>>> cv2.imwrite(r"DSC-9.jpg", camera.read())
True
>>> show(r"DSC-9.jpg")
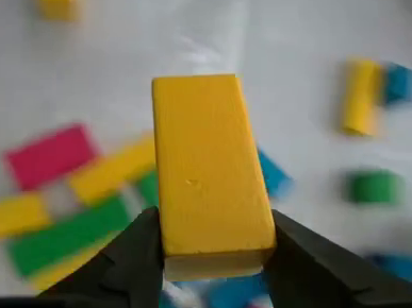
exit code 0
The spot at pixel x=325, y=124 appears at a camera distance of 35.0 centimetres.
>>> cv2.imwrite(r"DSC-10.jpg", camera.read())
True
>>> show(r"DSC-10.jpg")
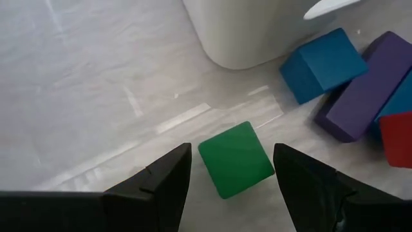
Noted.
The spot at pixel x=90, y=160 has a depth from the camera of 13.3 centimetres.
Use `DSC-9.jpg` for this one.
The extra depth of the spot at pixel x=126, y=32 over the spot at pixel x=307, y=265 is 23.1 centimetres.
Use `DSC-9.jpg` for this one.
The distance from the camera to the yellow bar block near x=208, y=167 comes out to 9.7 centimetres.
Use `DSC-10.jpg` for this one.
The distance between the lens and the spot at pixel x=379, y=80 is 13.1 centimetres.
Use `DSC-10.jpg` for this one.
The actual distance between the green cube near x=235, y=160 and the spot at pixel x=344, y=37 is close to 9.5 centimetres.
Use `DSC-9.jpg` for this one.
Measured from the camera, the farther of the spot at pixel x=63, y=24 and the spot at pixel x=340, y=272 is the spot at pixel x=63, y=24.
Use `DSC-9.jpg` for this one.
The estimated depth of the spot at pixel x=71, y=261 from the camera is 24.0 centimetres.
